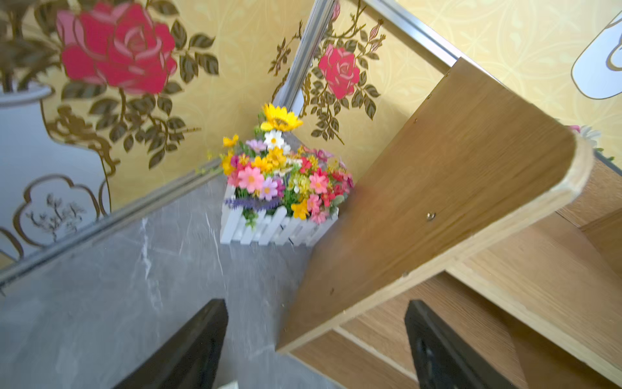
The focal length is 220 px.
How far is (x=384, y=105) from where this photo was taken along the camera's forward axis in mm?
587

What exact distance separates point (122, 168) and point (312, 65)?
50.4 centimetres

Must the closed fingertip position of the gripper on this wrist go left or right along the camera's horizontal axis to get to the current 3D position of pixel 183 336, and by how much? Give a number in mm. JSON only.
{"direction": "left", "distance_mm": 42}

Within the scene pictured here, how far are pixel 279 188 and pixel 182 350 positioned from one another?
264 millimetres

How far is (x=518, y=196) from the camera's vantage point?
113 millimetres

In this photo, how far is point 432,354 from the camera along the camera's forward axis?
0.249 feet

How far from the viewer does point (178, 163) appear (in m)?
0.471

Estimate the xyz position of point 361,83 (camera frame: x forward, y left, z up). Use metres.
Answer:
(0.586, -0.132, 0.265)

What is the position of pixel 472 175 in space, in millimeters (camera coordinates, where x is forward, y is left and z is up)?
(152, -111, 9)

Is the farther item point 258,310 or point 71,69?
point 258,310

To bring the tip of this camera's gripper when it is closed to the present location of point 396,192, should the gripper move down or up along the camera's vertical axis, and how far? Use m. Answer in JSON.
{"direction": "up", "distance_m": 0.047}

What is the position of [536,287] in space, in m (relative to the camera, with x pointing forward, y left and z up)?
(0.164, -0.169, -0.070)

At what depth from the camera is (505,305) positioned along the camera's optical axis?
0.476 ft

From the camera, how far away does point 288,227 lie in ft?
1.369

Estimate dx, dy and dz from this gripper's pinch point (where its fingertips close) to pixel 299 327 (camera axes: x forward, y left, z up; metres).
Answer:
(0.200, 0.018, -0.126)

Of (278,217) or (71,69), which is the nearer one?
(71,69)

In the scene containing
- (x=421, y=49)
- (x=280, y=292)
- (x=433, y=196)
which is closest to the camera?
(x=433, y=196)

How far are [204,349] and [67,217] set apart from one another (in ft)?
1.231

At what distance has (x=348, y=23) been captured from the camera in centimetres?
53.3

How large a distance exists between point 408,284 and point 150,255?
383 millimetres

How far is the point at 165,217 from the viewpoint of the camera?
0.395 metres

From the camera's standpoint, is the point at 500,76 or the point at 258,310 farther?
the point at 500,76

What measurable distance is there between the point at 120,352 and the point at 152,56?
36.0 cm

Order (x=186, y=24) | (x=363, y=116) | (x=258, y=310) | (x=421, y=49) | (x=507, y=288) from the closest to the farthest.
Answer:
(x=507, y=288) → (x=186, y=24) → (x=258, y=310) → (x=421, y=49) → (x=363, y=116)

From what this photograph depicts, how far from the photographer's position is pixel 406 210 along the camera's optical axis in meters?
0.206

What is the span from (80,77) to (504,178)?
1.317 ft

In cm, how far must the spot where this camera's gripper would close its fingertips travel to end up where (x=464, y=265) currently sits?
10.4
